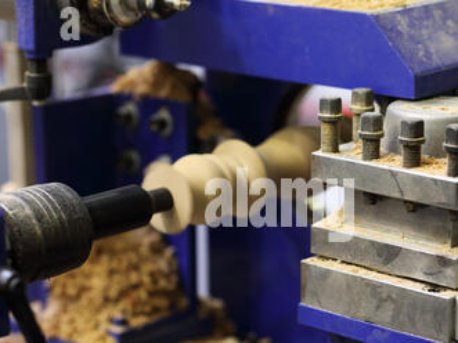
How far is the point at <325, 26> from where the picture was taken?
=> 4.2 ft.
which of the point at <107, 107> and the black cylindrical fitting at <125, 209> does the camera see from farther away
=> The point at <107, 107>.
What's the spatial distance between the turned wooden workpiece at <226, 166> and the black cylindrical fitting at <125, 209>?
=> 0.4 ft.
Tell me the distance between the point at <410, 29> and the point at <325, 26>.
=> 0.2 ft.
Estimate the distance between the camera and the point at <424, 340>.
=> 3.9 ft.
